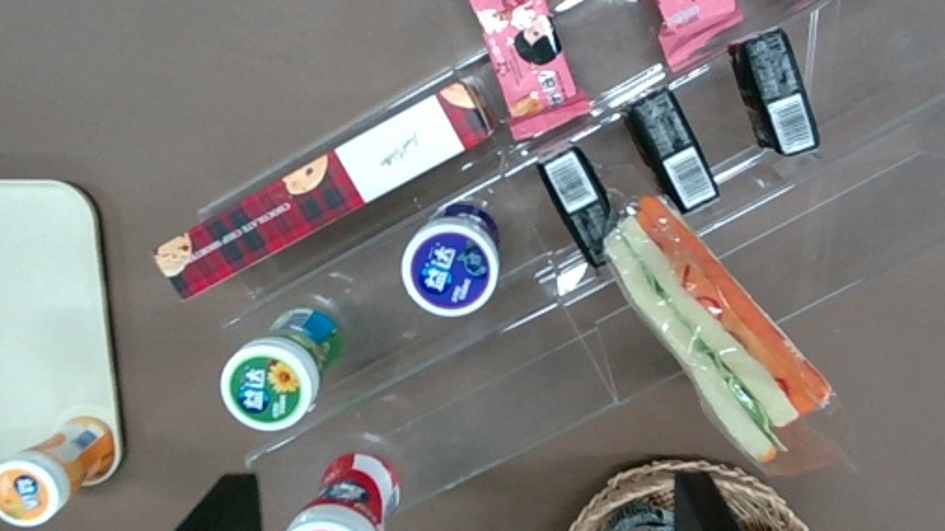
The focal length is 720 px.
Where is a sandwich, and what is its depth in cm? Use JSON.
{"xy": [716, 328], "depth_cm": 36.3}
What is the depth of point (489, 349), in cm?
58.7
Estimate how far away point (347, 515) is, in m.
0.386
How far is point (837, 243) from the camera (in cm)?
57.1
